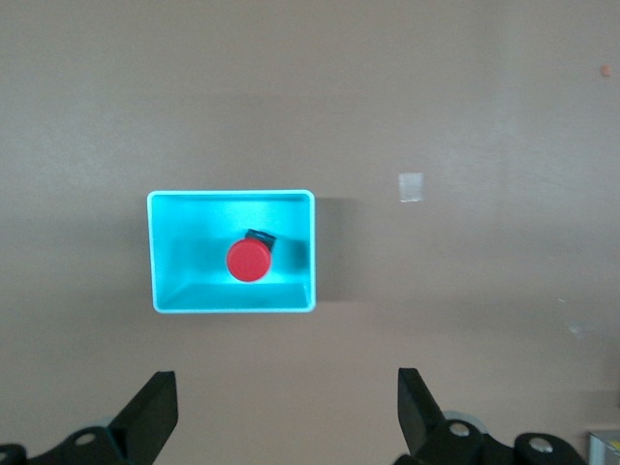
[request] Checking: how far is the tray at (159, 251) from my camera right now? No need to be exact. Answer in a sentence.
[reply] Seen from the camera, the tray at (159, 251) lies at a depth of 34 cm.
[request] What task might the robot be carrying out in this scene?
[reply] It may be putting objects into a container or picking them out of it.
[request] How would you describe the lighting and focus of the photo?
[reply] Somewhat dim, soft lighting with fairly clear focus
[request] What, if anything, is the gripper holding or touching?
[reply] The gripper doesn't appear to be holding or touching anything.
[request] In three-dimensional space, how far apart are the surface at (238, 50) and the tray at (159, 251)? No need to be exact. Answer in a sentence.
[reply] distance from the surface at (238, 50) to the tray at (159, 251) is roughly 21 cm
